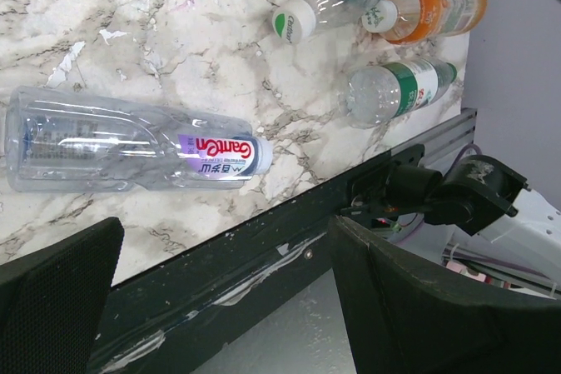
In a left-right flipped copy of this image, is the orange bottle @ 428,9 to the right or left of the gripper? Left.
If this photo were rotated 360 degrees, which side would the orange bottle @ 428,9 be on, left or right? Right.
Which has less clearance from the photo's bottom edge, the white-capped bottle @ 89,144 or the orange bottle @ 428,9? The white-capped bottle.
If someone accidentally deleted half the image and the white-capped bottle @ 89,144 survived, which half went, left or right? Right.
